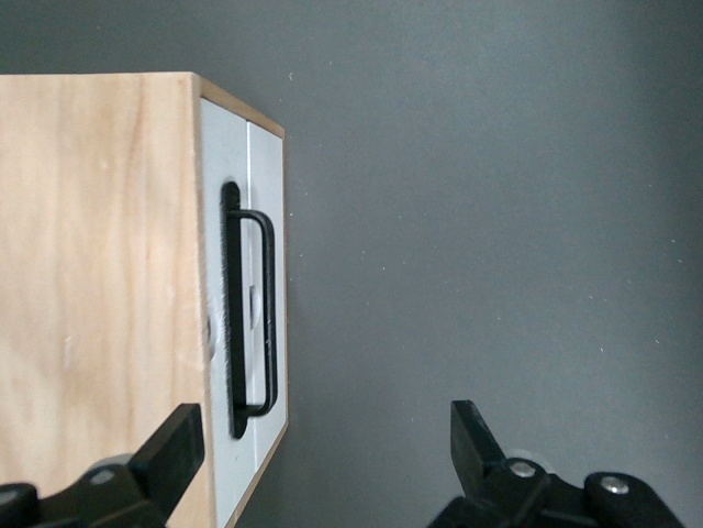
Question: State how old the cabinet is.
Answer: The photo doesn't show the cabinet's age, so I can't tell.

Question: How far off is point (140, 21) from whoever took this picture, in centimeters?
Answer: approximately 46.9cm

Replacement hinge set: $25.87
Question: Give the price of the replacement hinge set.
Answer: $25.87

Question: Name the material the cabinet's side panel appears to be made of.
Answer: Light-coloured wood

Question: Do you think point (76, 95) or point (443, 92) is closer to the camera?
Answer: point (76, 95)

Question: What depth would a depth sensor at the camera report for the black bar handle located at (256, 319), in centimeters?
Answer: approximately 36.6cm

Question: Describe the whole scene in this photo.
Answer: A light wooden box or cabinet with a white front stands on the left, with a black handle fitted to that front. Behind it is a plain dark grey surface with a few small pale specks. Black gripper fingers with visible screws reach in from the bottom corners.

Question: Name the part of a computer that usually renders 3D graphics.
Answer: The graphics processor (GPU)

